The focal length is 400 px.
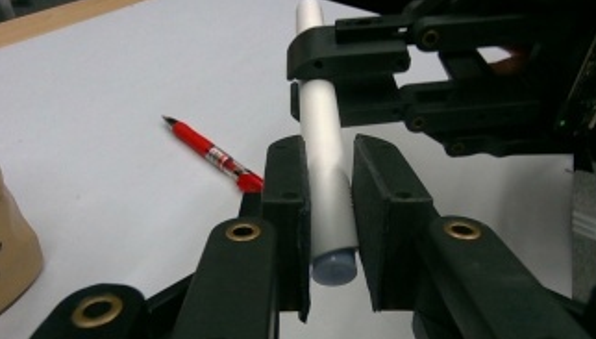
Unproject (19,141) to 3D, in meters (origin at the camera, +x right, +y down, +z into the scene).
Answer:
(-0.198, -0.020, 0.287)

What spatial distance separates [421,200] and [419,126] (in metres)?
0.092

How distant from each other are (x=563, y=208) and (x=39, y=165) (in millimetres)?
367

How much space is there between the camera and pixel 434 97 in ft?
0.502

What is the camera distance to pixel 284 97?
1.197ft

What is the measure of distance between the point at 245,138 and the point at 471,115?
0.196 m

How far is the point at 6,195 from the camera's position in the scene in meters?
0.177

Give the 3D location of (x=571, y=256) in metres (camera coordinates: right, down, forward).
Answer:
(0.175, 0.056, 0.252)

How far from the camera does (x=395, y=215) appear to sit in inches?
3.13

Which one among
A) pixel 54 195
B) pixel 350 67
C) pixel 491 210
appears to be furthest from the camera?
pixel 491 210

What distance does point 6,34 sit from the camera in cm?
44.4

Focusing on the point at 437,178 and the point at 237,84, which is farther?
the point at 237,84

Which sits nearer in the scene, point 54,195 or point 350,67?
point 350,67

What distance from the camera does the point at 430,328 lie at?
7.7 centimetres

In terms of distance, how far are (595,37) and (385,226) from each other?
0.104 meters

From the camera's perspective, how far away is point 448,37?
13.8 centimetres

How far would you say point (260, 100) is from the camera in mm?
356

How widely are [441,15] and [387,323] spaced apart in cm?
14.8

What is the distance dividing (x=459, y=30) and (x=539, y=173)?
232 millimetres

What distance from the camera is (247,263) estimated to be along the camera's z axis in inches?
2.62

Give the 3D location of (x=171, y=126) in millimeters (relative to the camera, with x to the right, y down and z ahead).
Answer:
(-96, -32, 307)

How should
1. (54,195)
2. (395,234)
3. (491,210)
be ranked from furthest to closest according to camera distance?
1. (491,210)
2. (54,195)
3. (395,234)

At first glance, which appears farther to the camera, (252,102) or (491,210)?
(252,102)
